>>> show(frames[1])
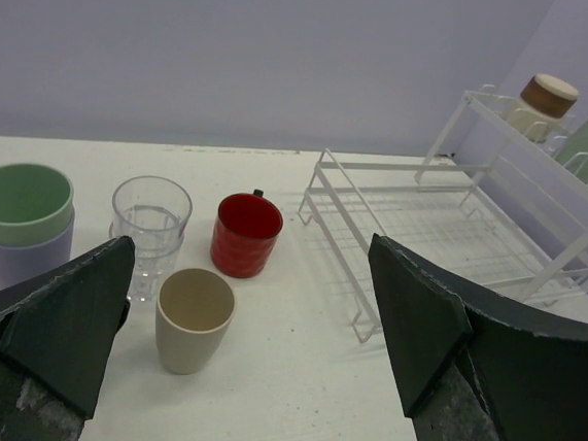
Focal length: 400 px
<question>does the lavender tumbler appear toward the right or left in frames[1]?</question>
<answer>left</answer>
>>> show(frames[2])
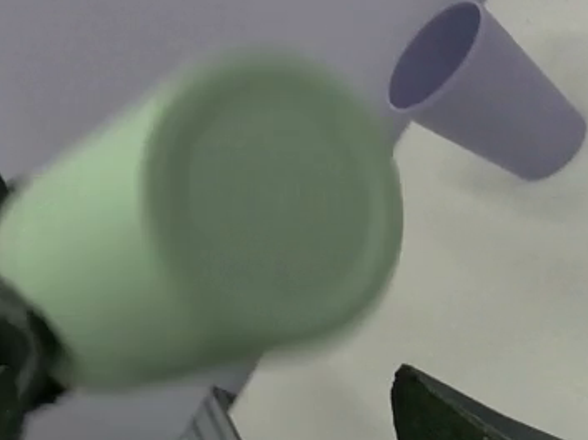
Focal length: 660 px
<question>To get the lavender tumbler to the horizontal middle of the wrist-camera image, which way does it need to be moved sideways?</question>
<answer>left</answer>
